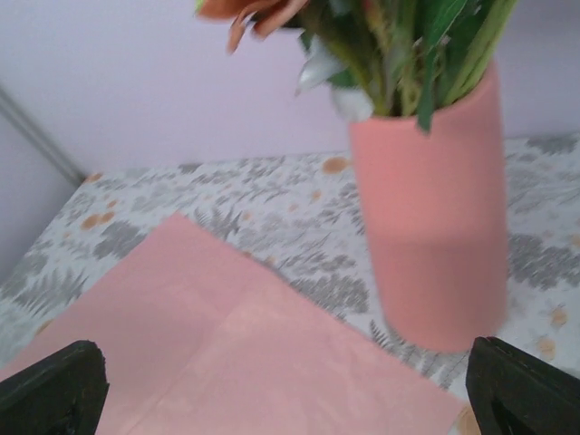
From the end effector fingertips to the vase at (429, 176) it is 171 millimetres.
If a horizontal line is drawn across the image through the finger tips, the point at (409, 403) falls below it.
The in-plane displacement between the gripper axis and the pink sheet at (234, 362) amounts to 66 millimetres left and 276 millimetres down.
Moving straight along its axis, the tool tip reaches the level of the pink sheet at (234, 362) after 270 millimetres.
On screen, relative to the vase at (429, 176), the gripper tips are lower.
